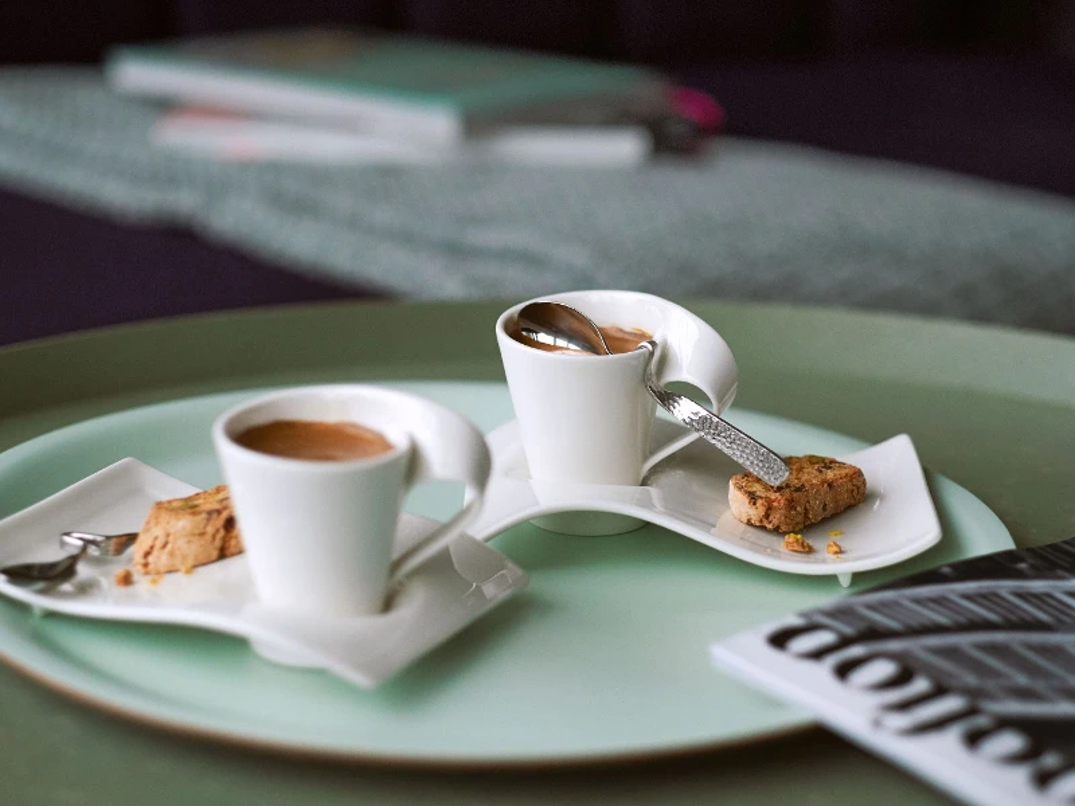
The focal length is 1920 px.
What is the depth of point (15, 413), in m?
0.82
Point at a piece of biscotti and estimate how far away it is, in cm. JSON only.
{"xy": [797, 495], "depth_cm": 68.4}
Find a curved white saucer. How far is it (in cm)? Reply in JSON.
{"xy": [708, 512], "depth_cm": 69.4}
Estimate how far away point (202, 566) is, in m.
0.64
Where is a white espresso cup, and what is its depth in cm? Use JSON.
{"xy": [341, 500], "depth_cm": 59.0}
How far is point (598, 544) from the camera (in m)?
0.69
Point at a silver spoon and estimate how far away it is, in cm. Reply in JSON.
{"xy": [679, 406], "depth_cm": 69.8}
